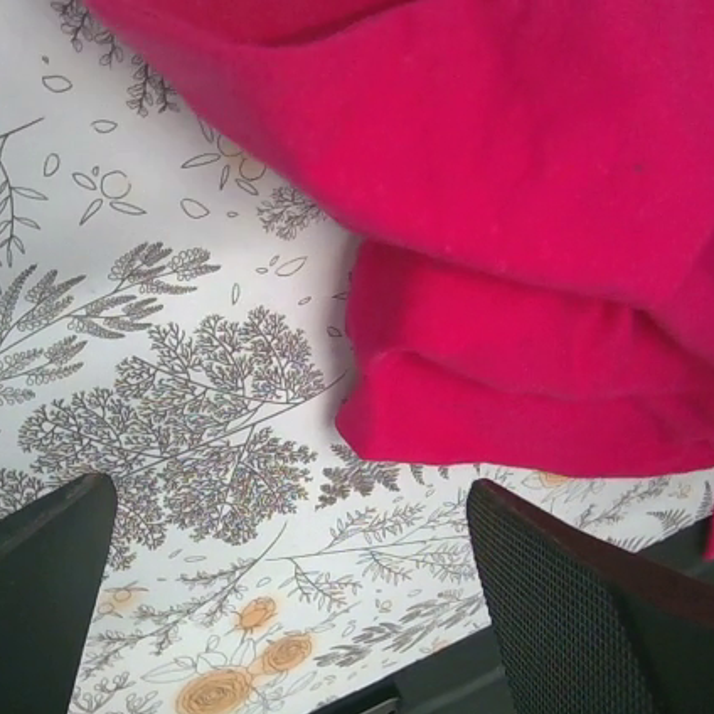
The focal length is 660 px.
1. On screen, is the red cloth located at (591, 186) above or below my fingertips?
above
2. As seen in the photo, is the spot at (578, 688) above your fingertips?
no
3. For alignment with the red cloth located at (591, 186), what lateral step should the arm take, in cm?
right 8.5 centimetres
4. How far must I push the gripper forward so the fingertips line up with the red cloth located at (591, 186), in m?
0.085 metres
